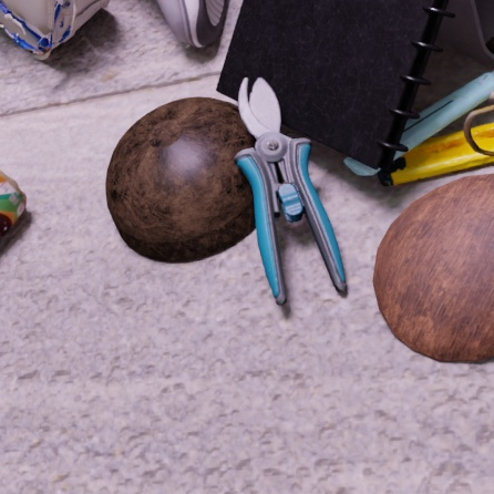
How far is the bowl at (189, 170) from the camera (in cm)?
66.4
